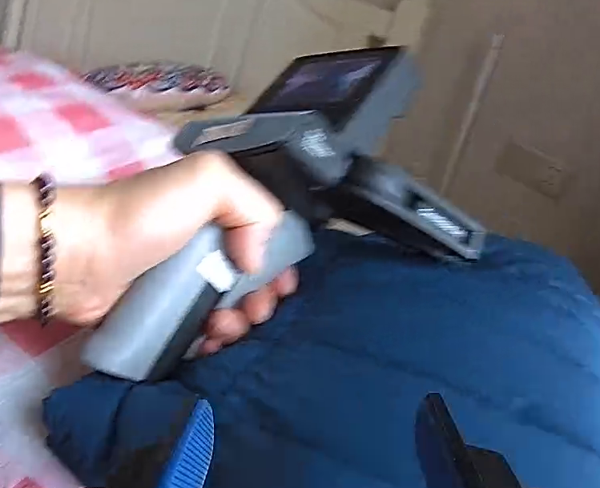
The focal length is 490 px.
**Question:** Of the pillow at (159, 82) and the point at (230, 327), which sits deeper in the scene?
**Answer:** The pillow at (159, 82)

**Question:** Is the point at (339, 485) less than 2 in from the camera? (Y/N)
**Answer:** N

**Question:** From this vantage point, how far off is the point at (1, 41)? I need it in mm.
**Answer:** Roughly 1591 mm

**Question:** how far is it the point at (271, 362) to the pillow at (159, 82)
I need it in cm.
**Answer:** Roughly 93.4 cm

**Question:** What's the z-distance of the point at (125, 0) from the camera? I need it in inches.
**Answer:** Roughly 51.3 in

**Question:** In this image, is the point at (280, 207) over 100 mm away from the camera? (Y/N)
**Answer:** Y

